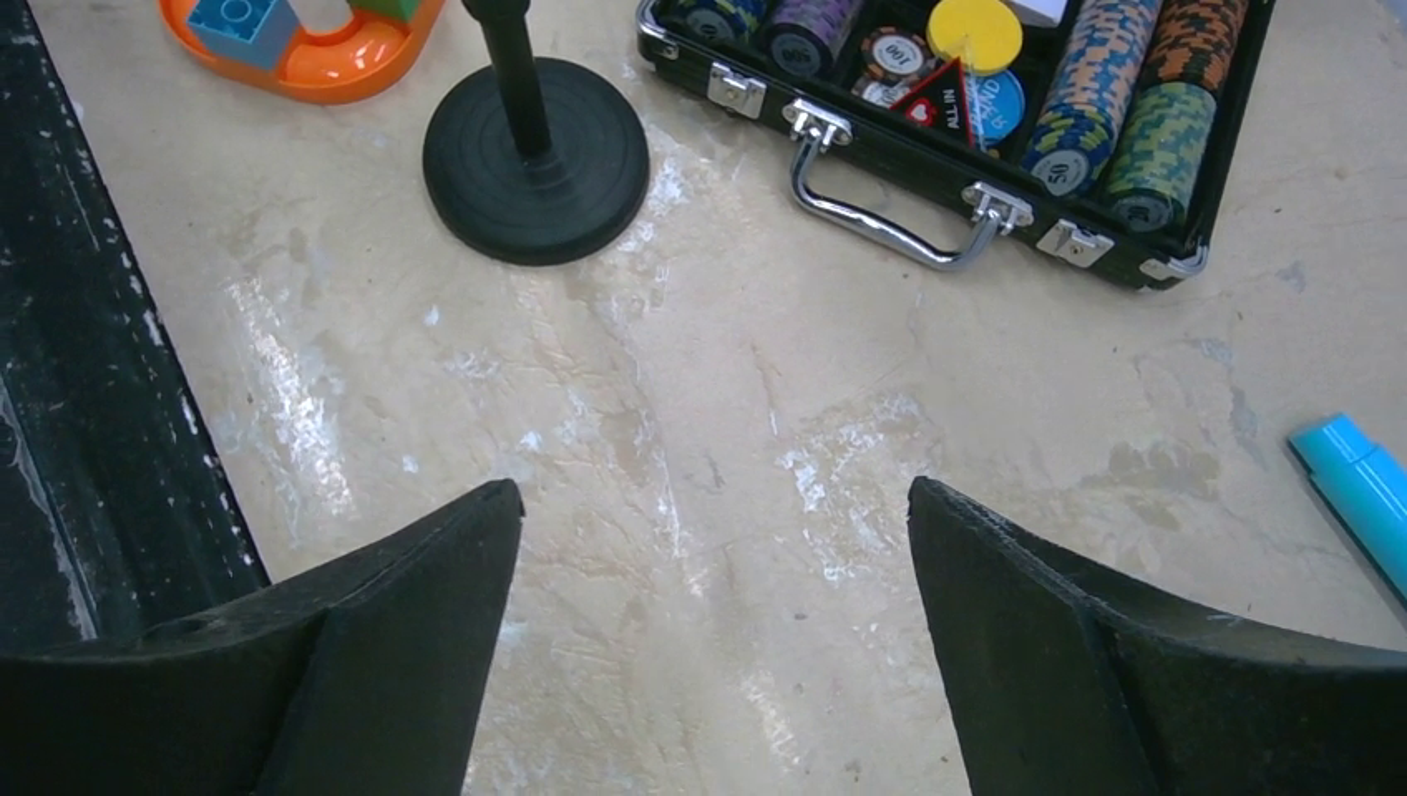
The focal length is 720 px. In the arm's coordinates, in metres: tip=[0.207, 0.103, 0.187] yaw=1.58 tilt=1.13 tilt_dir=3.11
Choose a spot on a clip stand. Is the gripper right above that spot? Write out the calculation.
Clip stand: pixel (535, 136)
Where the gripper would land: (676, 593)
Error right in the picture ~ -0.070 m
Error up in the picture ~ 0.200 m
Picture right, in the arm's axes = (cos(yaw), sin(yaw)) = (cos(1.58), sin(1.58)) = (-0.009, 1.000)
Picture up, in the arm's axes = (-sin(yaw), cos(yaw)) = (-1.000, -0.009)
Move = error right * picture right + error up * picture up = -0.070 * (-0.009, 1.000) + 0.200 * (-1.000, -0.009) = (-0.199, -0.072) m
Goal = tip + move = (0.207, 0.103) + (-0.199, -0.072) = (0.008, 0.031) m
Length of the move = sqrt((-0.199)**2 + (-0.072)**2) = 0.212 m
Lined up (within 0.02 m)? 0.212 >= 0.02, so no
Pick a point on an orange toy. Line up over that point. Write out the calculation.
Orange toy: pixel (334, 67)
Where the gripper would land: (676, 593)
Error right in the picture ~ -0.174 m
Error up in the picture ~ 0.247 m
Picture right, in the arm's axes = (cos(yaw), sin(yaw)) = (cos(1.58), sin(1.58)) = (-0.009, 1.000)
Picture up, in the arm's axes = (-sin(yaw), cos(yaw)) = (-1.000, -0.009)
Move = error right * picture right + error up * picture up = -0.174 * (-0.009, 1.000) + 0.247 * (-1.000, -0.009) = (-0.245, -0.176) m
Goal = tip + move = (0.207, 0.103) + (-0.245, -0.176) = (-0.038, -0.073) m
Length of the move = sqrt((-0.245)**2 + (-0.176)**2) = 0.302 m
Lined up already (within 0.02 m)? 0.302 >= 0.02, so no
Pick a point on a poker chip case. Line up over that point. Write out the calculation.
Poker chip case: pixel (984, 181)
Where the gripper would land: (676, 593)
Error right in the picture ~ 0.141 m
Error up in the picture ~ 0.187 m
Picture right, in the arm's axes = (cos(yaw), sin(yaw)) = (cos(1.58), sin(1.58)) = (-0.009, 1.000)
Picture up, in the arm's axes = (-sin(yaw), cos(yaw)) = (-1.000, -0.009)
Move = error right * picture right + error up * picture up = 0.141 * (-0.009, 1.000) + 0.187 * (-1.000, -0.009) = (-0.188, 0.139) m
Goal = tip + move = (0.207, 0.103) + (-0.188, 0.139) = (0.019, 0.242) m
Length of the move = sqrt((-0.188)**2 + 0.139**2) = 0.234 m
Lined up already (within 0.02 m)? 0.234 >= 0.02, so no
